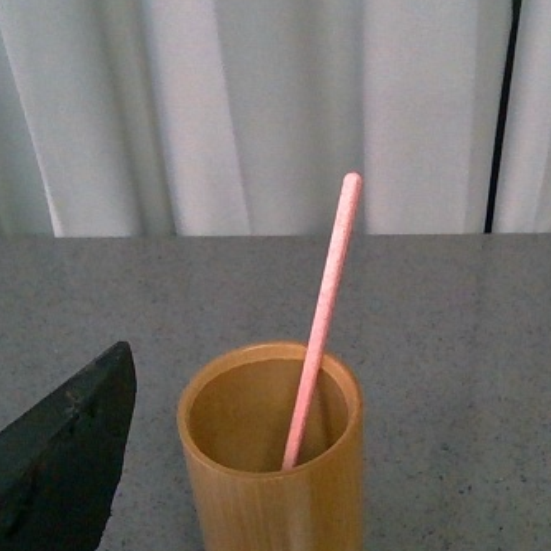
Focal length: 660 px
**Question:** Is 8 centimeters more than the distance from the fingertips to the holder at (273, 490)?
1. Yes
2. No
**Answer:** 2

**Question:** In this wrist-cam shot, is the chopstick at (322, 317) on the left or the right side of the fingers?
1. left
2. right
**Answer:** 1

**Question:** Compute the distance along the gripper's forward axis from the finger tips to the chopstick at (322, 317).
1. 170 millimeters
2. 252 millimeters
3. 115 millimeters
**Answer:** 1

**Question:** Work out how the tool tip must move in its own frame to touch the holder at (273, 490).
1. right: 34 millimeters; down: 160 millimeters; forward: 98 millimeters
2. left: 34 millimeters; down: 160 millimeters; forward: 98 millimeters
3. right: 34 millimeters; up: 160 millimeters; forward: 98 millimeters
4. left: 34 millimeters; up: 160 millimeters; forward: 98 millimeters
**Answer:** 2

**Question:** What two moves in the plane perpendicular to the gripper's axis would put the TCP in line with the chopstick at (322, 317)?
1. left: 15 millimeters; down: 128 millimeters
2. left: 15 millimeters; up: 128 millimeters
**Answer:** 1

